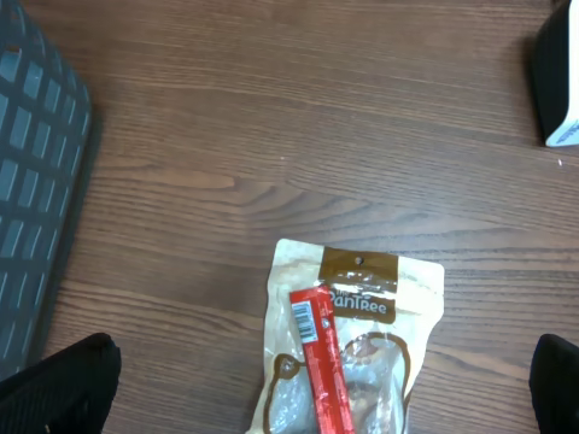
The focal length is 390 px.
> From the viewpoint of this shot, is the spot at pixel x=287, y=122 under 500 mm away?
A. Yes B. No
A. Yes
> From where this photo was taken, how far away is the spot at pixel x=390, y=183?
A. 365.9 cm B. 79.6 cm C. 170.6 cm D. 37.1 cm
D. 37.1 cm
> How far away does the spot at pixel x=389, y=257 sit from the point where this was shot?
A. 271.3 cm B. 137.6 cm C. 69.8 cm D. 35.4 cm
D. 35.4 cm
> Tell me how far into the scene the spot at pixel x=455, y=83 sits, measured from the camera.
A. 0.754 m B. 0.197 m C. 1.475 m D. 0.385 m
D. 0.385 m
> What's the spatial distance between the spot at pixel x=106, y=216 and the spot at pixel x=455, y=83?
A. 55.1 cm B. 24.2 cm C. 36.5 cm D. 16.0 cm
C. 36.5 cm
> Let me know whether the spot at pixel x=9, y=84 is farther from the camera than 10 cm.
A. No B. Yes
B. Yes
